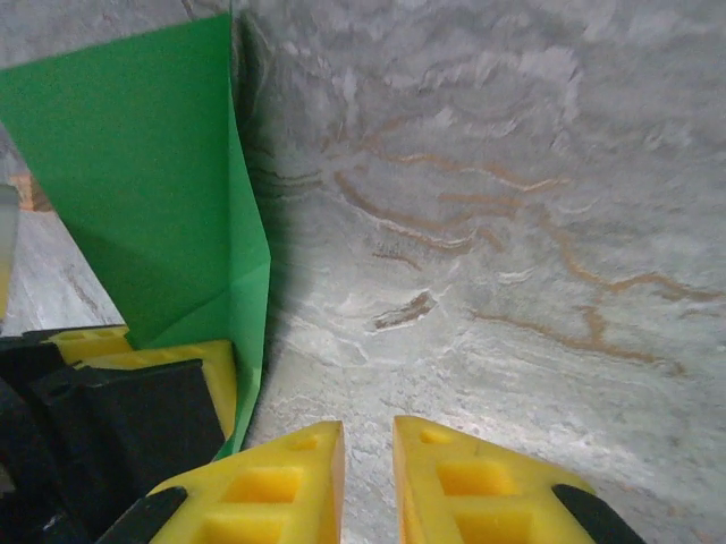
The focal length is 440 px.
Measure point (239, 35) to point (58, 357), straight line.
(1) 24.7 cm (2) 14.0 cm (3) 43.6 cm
2
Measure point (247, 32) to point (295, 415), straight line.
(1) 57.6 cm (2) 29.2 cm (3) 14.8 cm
3
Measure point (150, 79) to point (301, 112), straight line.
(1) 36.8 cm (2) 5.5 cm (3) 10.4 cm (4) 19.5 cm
2
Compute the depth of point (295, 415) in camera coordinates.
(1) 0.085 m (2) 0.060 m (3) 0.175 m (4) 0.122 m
3
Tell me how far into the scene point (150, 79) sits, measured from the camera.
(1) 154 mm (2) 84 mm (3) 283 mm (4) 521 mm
1
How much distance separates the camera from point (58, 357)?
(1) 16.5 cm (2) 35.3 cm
1
